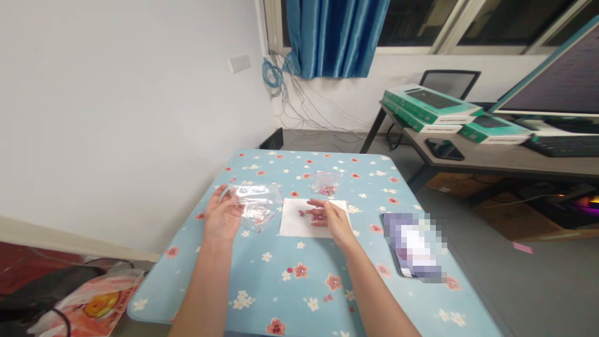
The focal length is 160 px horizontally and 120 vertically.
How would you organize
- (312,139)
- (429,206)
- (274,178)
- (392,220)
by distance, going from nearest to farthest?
1. (392,220)
2. (274,178)
3. (429,206)
4. (312,139)

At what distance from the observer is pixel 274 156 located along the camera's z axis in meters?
0.631

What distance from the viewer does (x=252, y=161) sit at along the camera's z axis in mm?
602

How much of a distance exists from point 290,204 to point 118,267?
1.176 meters

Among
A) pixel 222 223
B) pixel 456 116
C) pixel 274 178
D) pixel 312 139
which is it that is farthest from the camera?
pixel 312 139

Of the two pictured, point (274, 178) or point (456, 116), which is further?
point (456, 116)

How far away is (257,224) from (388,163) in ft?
1.689

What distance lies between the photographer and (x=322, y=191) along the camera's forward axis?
476 mm

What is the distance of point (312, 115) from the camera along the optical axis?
207.2cm

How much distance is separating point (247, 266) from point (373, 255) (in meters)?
0.259

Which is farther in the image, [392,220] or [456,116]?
[456,116]

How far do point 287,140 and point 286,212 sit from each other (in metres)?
1.679

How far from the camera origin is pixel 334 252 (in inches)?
13.73

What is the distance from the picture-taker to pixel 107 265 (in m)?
0.861

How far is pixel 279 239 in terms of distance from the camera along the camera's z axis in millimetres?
365

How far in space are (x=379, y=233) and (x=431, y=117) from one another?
25.45 inches

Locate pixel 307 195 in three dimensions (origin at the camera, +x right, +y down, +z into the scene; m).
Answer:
(0.020, 0.105, 0.474)

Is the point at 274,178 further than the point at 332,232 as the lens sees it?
Yes

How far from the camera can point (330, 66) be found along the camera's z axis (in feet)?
4.965

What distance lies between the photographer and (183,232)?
0.371 metres

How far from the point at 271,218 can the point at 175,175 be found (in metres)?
0.466

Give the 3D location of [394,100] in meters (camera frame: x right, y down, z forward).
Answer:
(0.504, -0.487, 0.912)

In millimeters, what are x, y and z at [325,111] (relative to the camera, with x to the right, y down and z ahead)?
(307, -925, 2036)
